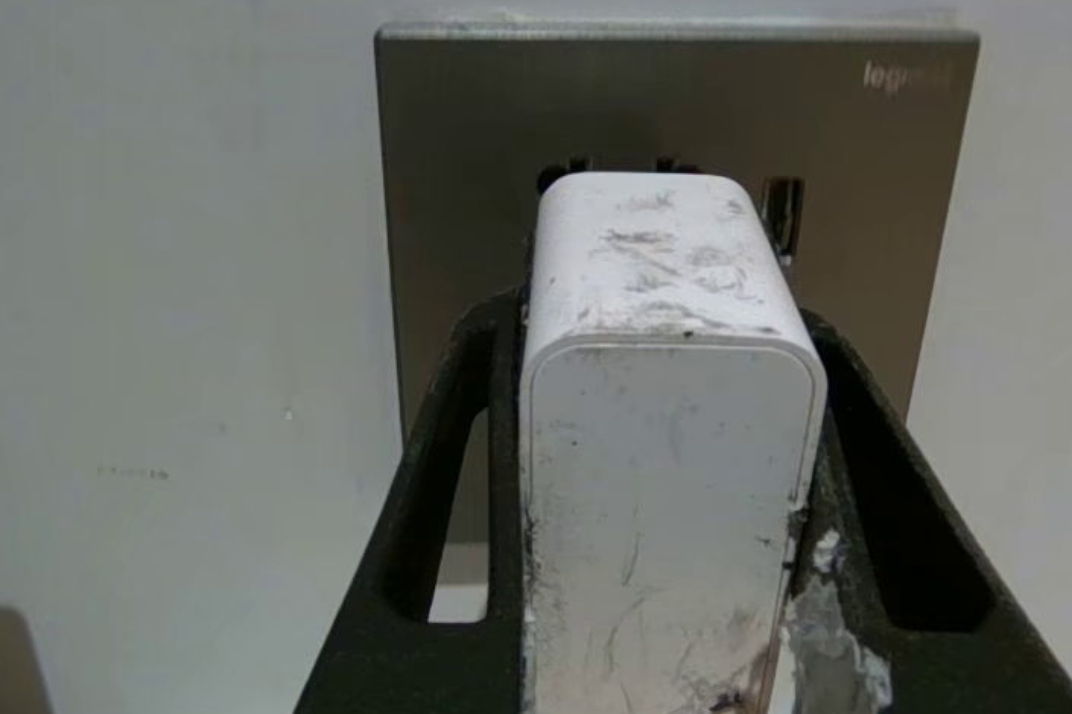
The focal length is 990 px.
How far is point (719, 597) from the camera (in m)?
0.106
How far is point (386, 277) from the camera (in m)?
0.172
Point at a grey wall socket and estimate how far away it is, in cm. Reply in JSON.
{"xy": [896, 205], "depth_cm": 15.8}
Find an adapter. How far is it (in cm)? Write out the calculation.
Position in the image: (669, 496)
Opposite edges: (520, 480), (811, 480)
Size in pixels = 811 - 520 = 291 px
Physical size ~ 2.9 cm
Distance = focal length * physical size / size in pixels = 990 * 2.9 / 291 = 9.9 cm
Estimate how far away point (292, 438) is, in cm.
18.6
